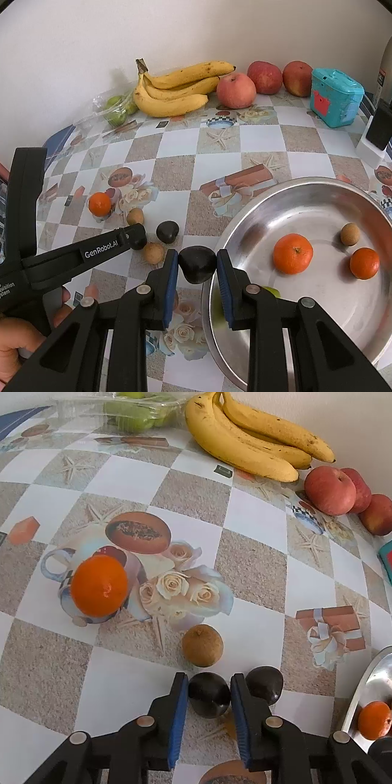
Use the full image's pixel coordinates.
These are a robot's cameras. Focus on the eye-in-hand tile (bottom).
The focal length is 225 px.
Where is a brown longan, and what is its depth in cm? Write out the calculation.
Location: (203, 646)
Edges: (186, 630), (218, 661)
Span in pixels = sqrt((218 - 186)**2 + (661 - 630)**2) = 45 px
Real span ~ 2.6 cm
Depth = focal length * real span / span in pixels = 225 * 2.6 / 45 = 13.0 cm
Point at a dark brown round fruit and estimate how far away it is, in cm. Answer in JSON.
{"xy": [208, 699], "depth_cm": 11.7}
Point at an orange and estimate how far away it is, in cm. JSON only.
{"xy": [100, 586], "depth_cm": 11.1}
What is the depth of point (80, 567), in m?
0.110
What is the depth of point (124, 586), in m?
0.125
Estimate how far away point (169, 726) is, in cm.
7.8
